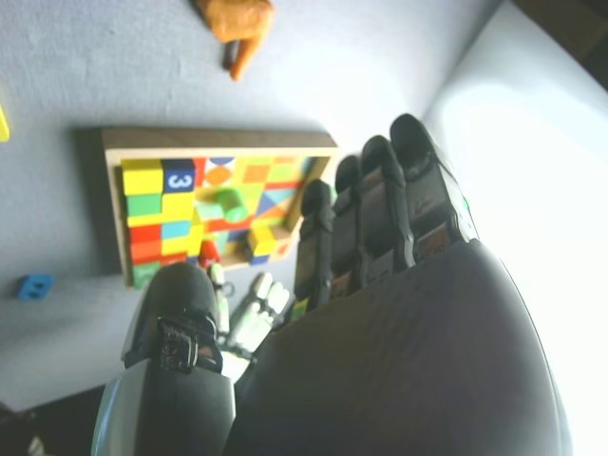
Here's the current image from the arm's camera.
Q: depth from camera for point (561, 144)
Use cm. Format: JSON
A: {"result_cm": 23}
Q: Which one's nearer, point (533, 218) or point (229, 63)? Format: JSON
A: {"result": "point (229, 63)"}
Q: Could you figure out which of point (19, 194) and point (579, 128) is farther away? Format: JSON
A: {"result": "point (579, 128)"}
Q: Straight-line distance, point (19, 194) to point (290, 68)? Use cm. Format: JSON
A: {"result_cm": 19}
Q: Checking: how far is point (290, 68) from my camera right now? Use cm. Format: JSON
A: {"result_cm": 20}
